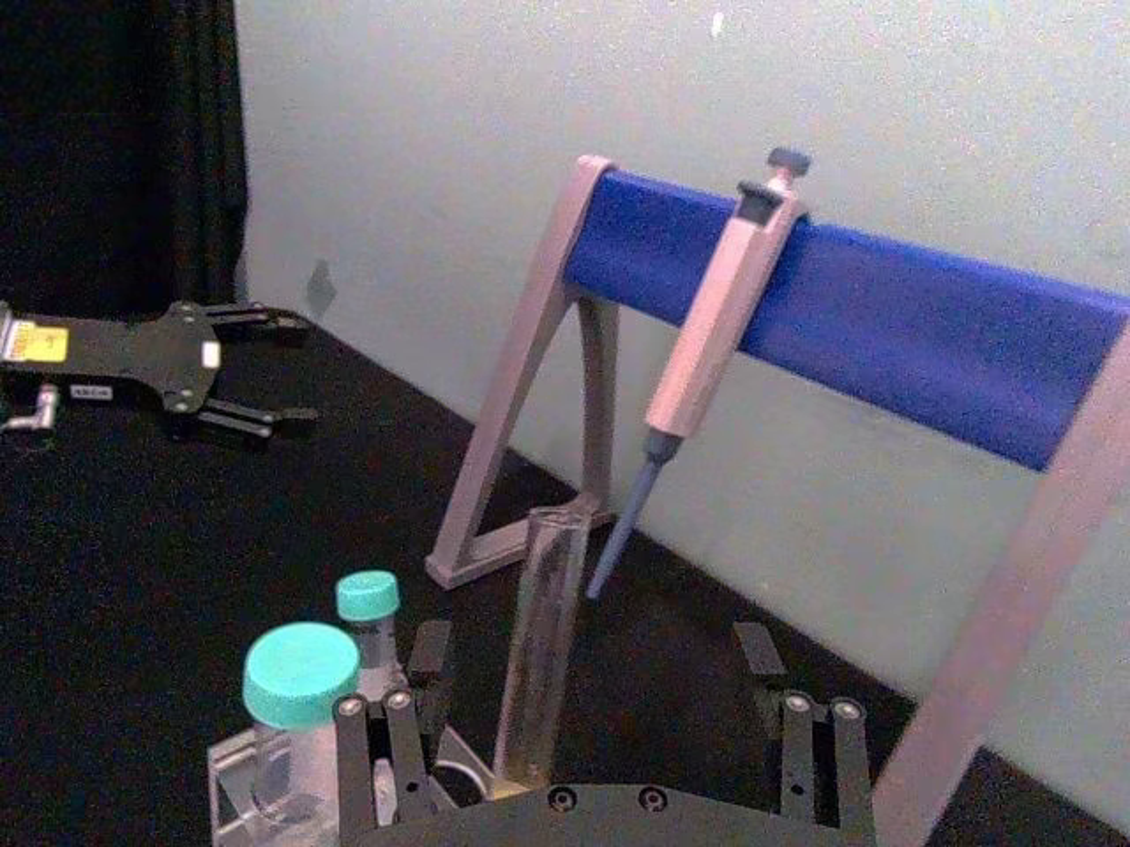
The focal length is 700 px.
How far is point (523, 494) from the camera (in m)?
0.577
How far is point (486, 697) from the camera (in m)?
0.373
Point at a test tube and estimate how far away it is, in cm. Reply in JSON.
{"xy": [555, 539], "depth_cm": 20.0}
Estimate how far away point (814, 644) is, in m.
0.462
